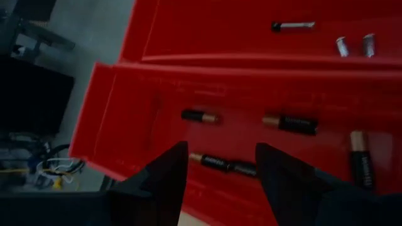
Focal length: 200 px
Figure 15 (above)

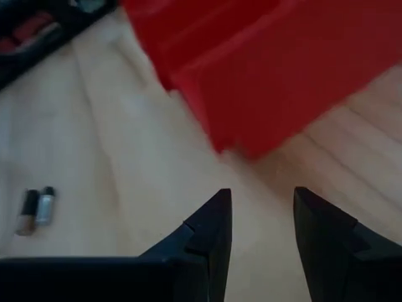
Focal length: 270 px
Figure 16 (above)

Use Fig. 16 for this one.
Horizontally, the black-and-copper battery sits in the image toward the left.
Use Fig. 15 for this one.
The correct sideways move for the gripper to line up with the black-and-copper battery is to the right.
